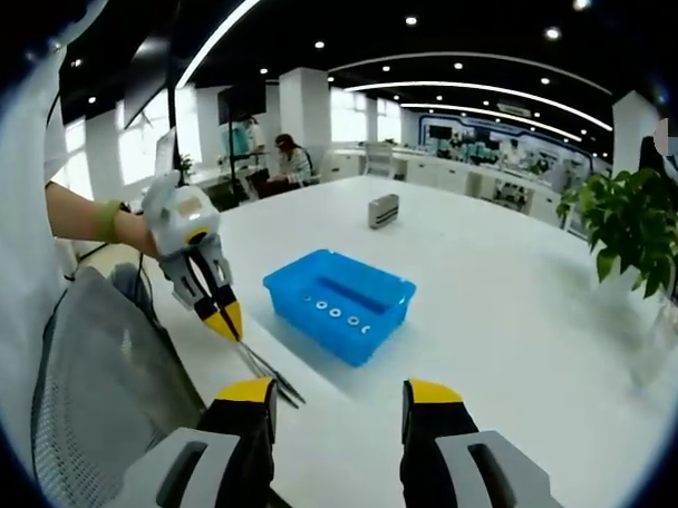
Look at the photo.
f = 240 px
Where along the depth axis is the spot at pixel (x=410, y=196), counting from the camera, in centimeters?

approximately 90 cm

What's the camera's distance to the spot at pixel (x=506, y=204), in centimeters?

approximately 349 cm

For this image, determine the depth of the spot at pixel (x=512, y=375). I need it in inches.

approximately 8 in

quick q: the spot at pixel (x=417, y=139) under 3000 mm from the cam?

nope

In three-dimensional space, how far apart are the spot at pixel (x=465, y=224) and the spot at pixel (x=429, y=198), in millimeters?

approximately 279 mm

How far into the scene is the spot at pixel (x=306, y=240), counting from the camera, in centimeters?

approximately 53 cm

